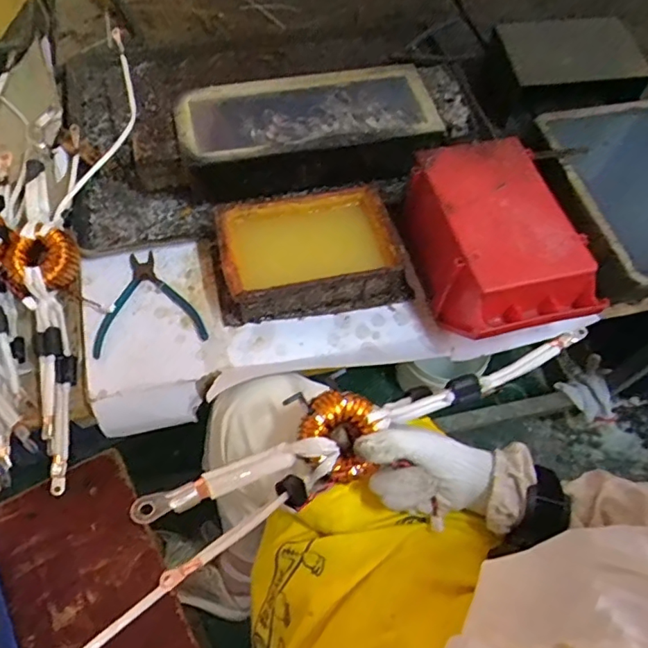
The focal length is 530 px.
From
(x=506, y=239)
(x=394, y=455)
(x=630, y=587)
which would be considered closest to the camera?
(x=630, y=587)

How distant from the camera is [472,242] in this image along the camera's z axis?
572mm

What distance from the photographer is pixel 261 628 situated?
1.700 feet

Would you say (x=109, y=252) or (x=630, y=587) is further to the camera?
(x=109, y=252)

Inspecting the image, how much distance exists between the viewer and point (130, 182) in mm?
735

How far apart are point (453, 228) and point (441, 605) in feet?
1.217

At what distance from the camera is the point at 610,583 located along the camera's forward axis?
28.7 cm

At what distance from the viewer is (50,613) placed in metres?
0.589

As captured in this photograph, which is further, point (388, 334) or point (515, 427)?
point (515, 427)

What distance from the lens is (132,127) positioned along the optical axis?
2.254 feet

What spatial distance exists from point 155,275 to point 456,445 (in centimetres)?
41.5

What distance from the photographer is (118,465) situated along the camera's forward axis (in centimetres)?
67.9

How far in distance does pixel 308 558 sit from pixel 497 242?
0.385 m

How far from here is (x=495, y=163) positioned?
0.645m

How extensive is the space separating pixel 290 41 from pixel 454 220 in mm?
562

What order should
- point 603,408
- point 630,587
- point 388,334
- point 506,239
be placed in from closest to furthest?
point 630,587
point 506,239
point 388,334
point 603,408

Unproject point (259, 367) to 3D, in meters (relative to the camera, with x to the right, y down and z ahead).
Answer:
(-0.074, 0.050, 0.602)

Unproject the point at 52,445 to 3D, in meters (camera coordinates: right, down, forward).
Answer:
(-0.290, 0.130, 0.563)

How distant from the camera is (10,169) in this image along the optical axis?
0.746 m

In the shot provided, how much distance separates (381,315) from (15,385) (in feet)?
1.402

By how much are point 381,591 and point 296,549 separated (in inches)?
3.71

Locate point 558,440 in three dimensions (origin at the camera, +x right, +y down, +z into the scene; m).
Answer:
(0.660, 0.329, 1.485)
